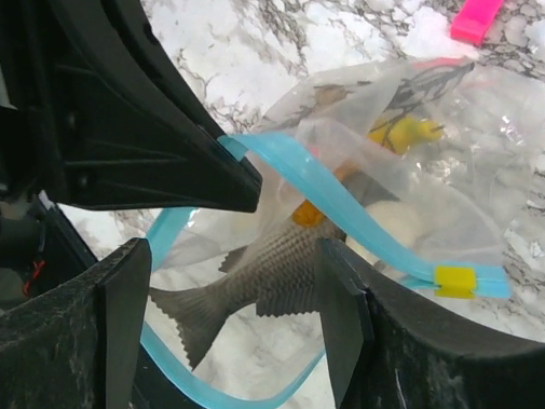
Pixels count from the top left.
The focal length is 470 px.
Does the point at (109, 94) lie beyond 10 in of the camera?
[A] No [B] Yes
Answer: [A]
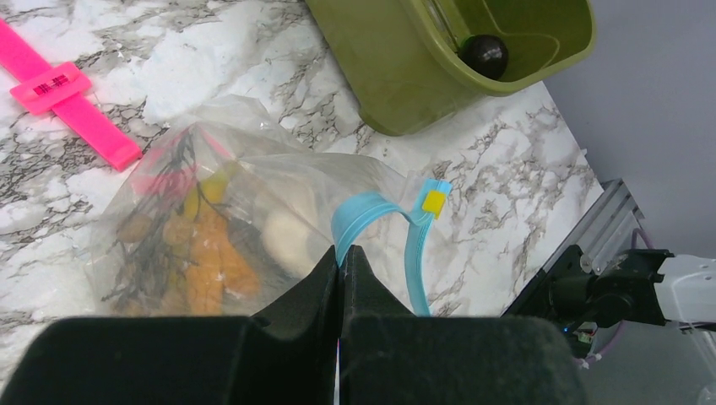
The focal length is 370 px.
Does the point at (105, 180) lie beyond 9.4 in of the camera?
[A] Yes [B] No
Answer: [A]
